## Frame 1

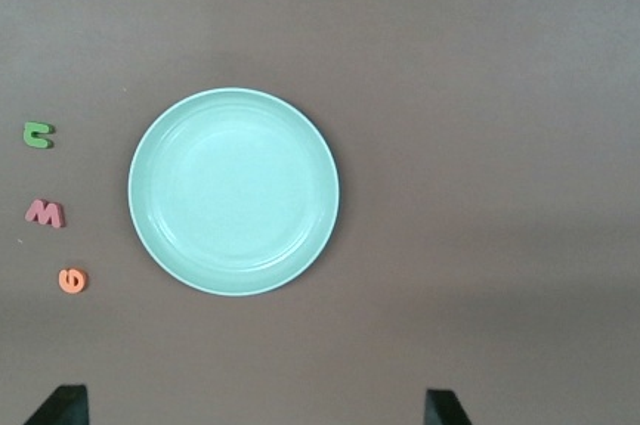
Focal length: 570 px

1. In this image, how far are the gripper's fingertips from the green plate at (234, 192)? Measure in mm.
About 400 mm
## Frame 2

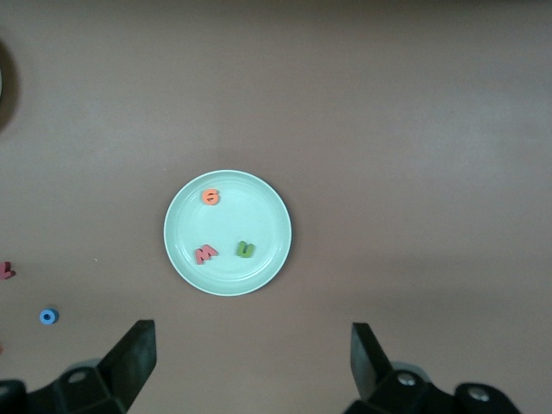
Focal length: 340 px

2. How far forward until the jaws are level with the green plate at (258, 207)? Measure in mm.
About 373 mm
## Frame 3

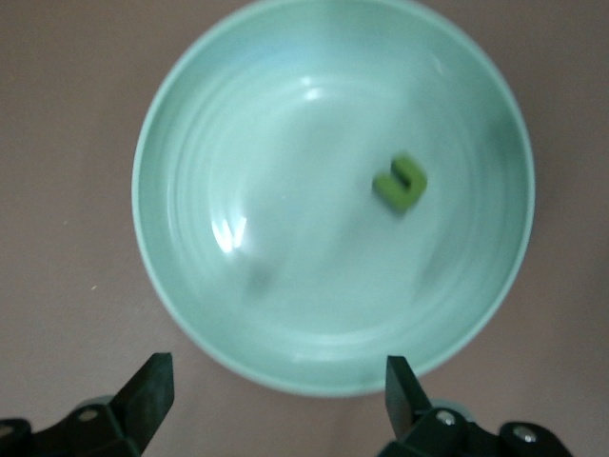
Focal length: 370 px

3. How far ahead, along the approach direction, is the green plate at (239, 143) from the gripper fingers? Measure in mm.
About 43 mm
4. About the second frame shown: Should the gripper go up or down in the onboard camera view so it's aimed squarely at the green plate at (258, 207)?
Up
